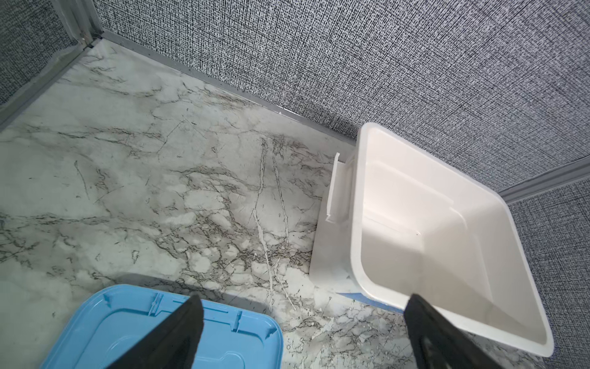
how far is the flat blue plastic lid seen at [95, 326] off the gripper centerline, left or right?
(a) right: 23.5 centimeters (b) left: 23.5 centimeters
(b)
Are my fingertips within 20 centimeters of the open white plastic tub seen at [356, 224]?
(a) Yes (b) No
(a)
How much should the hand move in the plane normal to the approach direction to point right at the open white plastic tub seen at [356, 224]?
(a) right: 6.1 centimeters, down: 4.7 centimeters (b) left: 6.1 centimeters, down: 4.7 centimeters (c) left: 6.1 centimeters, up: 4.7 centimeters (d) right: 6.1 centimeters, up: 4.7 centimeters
(a)
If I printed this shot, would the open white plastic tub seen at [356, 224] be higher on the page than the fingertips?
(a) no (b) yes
(b)
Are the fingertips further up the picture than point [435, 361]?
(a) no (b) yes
(b)
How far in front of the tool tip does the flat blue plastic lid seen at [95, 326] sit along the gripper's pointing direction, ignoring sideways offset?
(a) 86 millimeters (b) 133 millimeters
(a)
